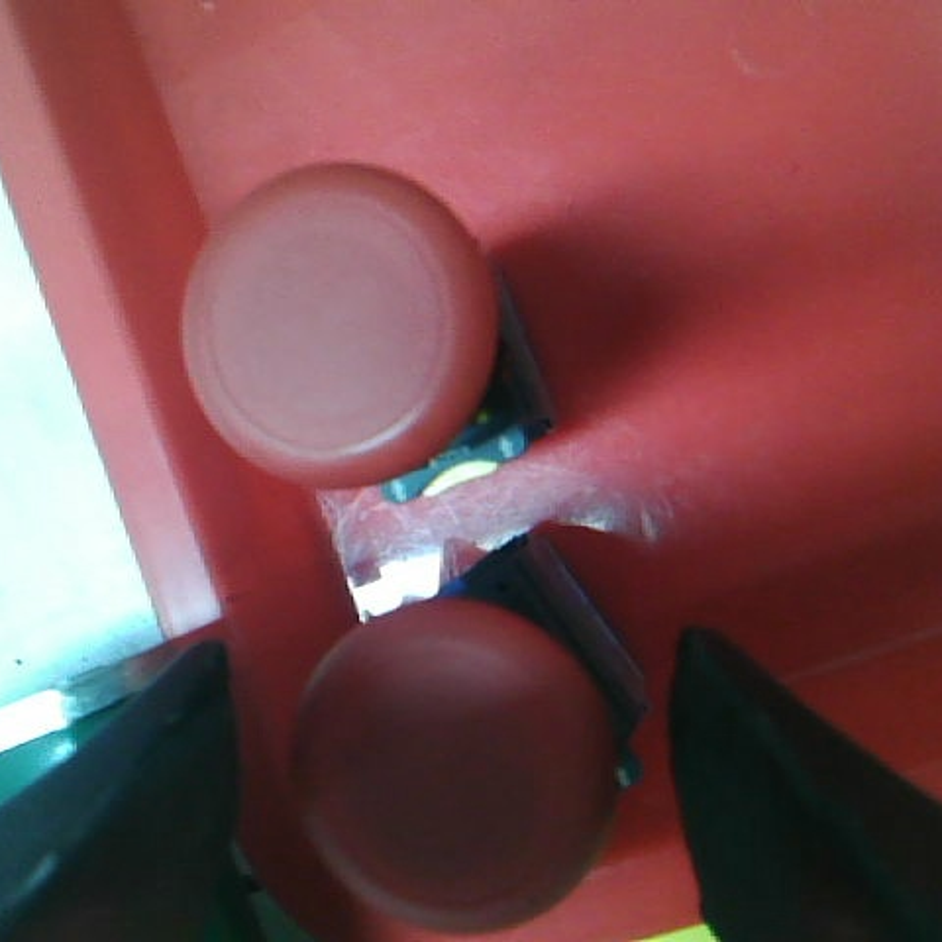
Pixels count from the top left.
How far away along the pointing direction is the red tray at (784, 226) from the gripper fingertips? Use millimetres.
approximately 80mm
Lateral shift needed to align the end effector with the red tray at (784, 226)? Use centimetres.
5.6cm to the right
